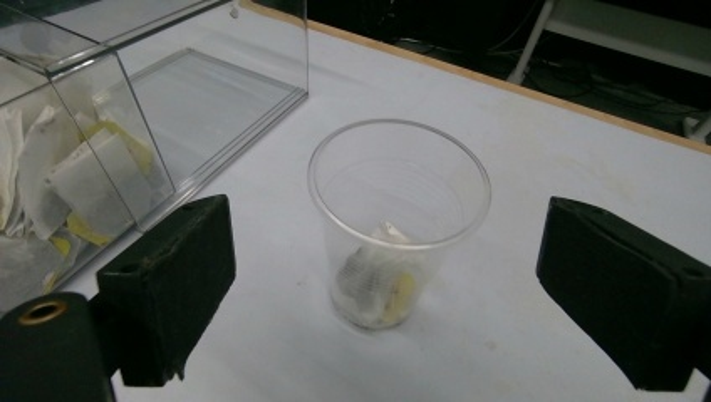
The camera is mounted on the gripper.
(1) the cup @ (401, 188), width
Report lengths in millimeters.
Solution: 62 mm
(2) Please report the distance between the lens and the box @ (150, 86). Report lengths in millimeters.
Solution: 187 mm
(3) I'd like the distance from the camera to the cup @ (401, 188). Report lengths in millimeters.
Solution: 182 mm
